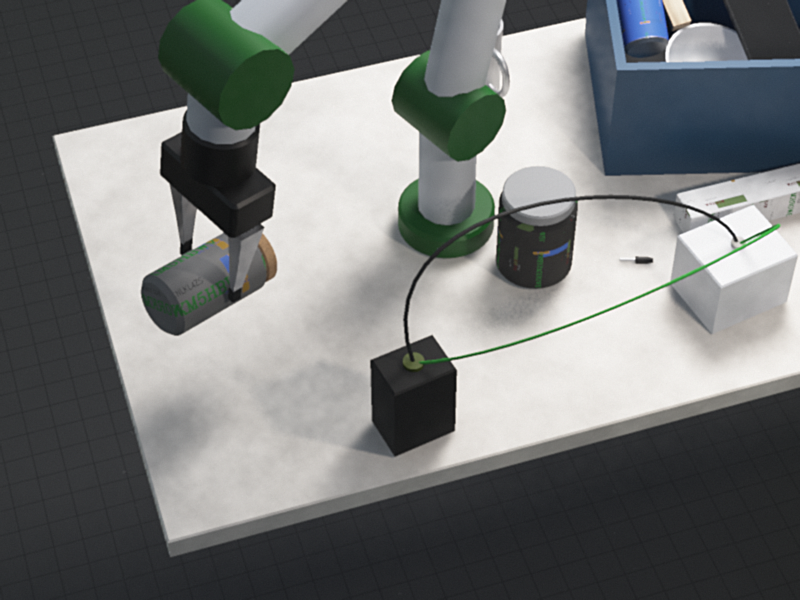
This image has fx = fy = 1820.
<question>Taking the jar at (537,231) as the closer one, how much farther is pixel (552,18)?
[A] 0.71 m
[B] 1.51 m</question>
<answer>[B] 1.51 m</answer>
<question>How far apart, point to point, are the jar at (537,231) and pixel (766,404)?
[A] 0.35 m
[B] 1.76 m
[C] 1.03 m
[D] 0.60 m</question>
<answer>[C] 1.03 m</answer>
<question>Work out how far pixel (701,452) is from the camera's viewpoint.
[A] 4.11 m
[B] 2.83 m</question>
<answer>[B] 2.83 m</answer>
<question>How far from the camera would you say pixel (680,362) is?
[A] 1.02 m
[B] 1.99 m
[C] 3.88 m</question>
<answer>[B] 1.99 m</answer>
